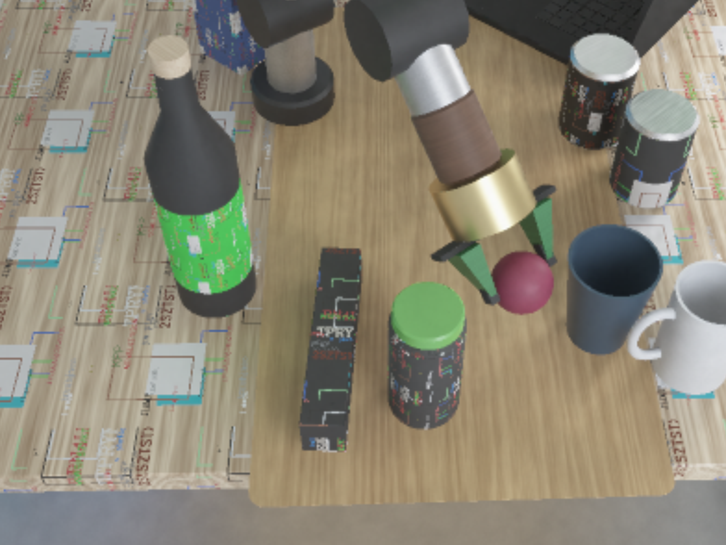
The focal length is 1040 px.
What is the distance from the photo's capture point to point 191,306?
1.01 m

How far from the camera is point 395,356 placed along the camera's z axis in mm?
859

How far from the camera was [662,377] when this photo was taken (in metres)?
0.96

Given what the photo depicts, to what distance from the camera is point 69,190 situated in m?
1.12

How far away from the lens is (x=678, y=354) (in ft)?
3.00

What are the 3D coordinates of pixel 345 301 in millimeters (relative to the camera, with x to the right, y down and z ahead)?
(-16, 26, 964)

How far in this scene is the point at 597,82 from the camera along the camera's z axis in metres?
1.06

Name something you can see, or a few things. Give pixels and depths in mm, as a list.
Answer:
- can (597, 91): 1068 mm
- ball (523, 282): 891 mm
- cup (613, 273): 974 mm

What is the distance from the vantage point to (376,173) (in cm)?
112.4

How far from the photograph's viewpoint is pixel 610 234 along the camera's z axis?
941 mm

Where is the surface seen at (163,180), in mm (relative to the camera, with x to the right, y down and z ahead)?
(-163, -75, 867)

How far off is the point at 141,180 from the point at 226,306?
0.677 feet
